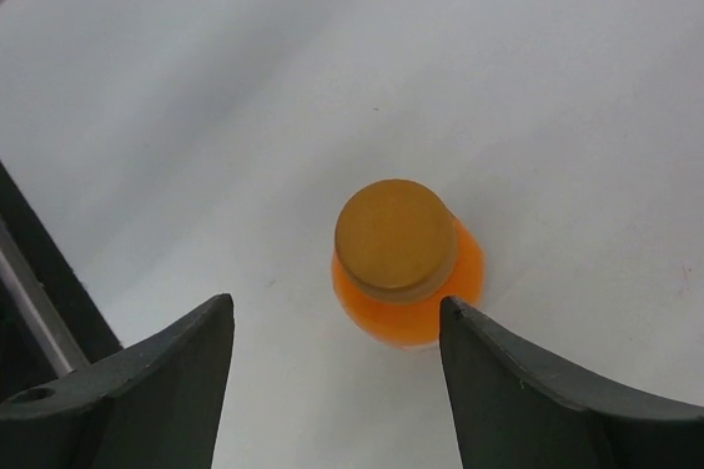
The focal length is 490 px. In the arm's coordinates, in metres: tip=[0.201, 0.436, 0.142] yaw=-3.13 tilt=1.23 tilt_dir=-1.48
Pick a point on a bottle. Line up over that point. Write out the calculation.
Bottle: pixel (403, 255)
Going straight down, the gripper lands at: (368, 335)
Offset right in the picture: about 0.020 m
Offset up in the picture: about 0.018 m
Picture right, in the arm's axes = (cos(yaw), sin(yaw)) = (cos(-3.13), sin(-3.13)) = (-1.000, -0.012)
Picture up, in the arm's axes = (-sin(yaw), cos(yaw)) = (0.012, -1.000)
Move = offset right * picture right + offset up * picture up = 0.020 * (-1.000, -0.012) + 0.018 * (0.012, -1.000) = (-0.020, -0.018) m
Goal = tip + move = (0.201, 0.436) + (-0.020, -0.018) = (0.181, 0.418) m
Distance to move = sqrt((-0.020)^2 + (-0.018)^2) = 0.027 m
Lined up to begin with (within 0.02 m)? 0.027 >= 0.02, so no
